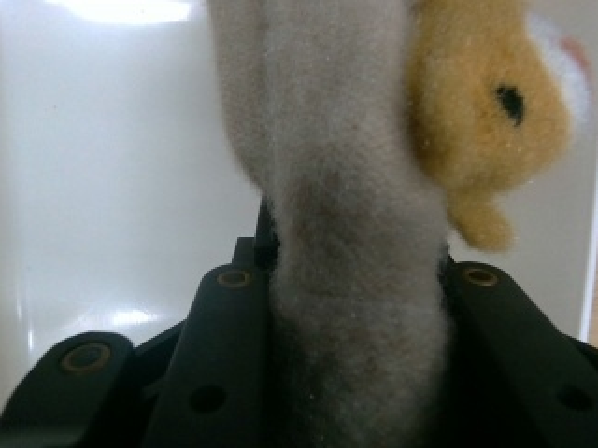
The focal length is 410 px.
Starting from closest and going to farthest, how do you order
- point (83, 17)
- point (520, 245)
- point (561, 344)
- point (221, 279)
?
point (561, 344) → point (221, 279) → point (83, 17) → point (520, 245)

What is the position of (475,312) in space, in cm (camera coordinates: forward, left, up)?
(6.9, -3.0, -1.5)

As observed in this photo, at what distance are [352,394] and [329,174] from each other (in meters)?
0.037

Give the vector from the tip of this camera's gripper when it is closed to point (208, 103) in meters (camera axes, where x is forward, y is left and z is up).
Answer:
(0.075, 0.047, 0.049)

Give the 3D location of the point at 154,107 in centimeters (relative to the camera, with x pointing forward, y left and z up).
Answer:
(17.7, 6.3, 5.1)

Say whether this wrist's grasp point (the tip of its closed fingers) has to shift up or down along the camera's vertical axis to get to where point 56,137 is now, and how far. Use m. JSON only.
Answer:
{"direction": "up", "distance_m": 0.031}

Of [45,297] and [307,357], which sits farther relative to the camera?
[45,297]

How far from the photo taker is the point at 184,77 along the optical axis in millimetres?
178

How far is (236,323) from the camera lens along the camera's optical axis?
67 millimetres

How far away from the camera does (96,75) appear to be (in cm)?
16.9

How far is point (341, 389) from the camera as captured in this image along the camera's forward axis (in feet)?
0.214

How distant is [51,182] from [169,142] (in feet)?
0.165

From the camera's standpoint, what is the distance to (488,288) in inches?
3.00

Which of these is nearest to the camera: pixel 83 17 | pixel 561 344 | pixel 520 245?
pixel 561 344

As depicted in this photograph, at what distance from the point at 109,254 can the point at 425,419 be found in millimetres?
154

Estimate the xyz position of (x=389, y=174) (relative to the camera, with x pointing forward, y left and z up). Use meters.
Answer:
(0.069, -0.016, 0.008)

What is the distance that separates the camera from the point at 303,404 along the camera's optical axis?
65 millimetres

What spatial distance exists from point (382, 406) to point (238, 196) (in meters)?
0.139

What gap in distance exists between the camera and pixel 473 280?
8.0cm

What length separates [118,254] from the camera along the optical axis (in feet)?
0.587

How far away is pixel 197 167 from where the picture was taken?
7.24 inches

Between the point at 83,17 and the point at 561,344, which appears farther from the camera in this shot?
the point at 83,17

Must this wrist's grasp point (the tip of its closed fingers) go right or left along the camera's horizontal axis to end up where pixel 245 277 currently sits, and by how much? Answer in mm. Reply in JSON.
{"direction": "left", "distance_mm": 17}

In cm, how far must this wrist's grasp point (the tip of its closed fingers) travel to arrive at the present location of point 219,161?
9.3

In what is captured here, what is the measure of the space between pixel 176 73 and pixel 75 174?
0.061 m

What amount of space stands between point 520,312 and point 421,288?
0.017 m
